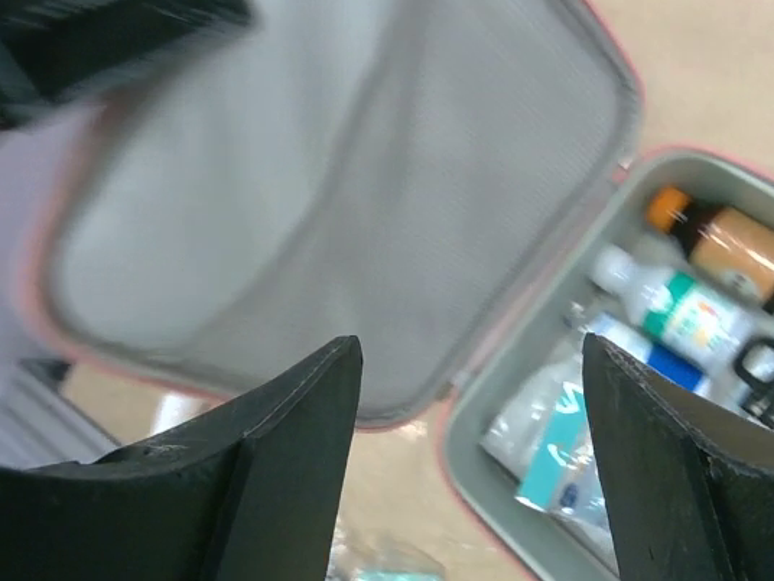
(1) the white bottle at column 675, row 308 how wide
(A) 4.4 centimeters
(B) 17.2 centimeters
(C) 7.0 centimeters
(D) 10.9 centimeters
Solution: (A) 4.4 centimeters
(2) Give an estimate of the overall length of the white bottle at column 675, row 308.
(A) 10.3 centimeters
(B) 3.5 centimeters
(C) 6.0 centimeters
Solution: (A) 10.3 centimeters
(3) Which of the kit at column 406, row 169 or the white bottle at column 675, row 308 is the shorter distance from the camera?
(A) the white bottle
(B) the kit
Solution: (B) the kit
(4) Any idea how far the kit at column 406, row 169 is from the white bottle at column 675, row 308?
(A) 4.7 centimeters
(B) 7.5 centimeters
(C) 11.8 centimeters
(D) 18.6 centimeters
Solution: (D) 18.6 centimeters
